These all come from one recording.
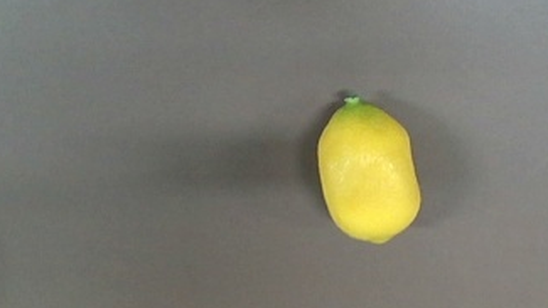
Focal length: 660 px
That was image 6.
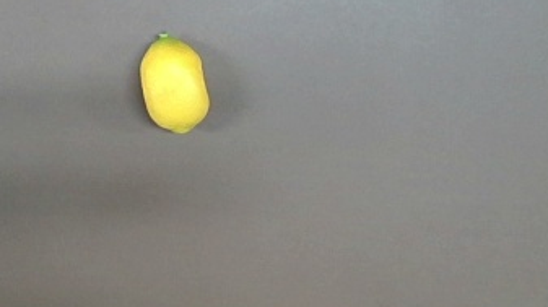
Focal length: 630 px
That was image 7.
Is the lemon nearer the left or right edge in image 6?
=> right
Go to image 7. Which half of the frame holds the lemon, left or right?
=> left
